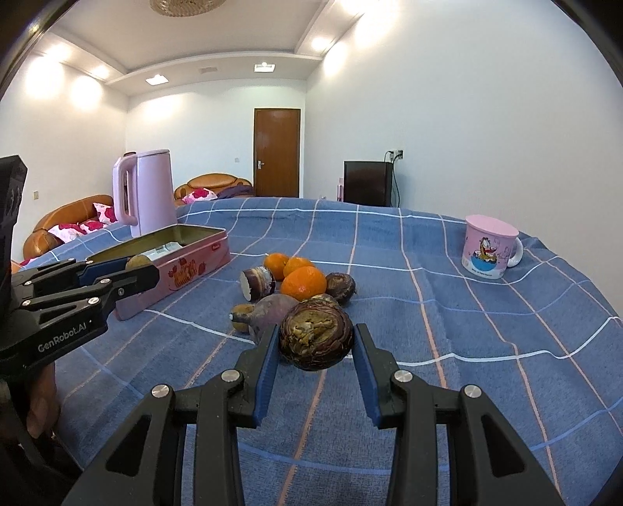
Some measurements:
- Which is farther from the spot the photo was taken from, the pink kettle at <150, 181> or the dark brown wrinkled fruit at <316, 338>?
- The pink kettle lies farther out.
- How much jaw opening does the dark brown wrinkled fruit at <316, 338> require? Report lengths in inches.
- Around 1.4 in across.
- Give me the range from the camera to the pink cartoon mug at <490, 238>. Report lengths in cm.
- Somewhere near 29.1 cm.
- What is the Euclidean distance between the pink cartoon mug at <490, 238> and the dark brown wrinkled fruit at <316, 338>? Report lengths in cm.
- Just about 33.5 cm.
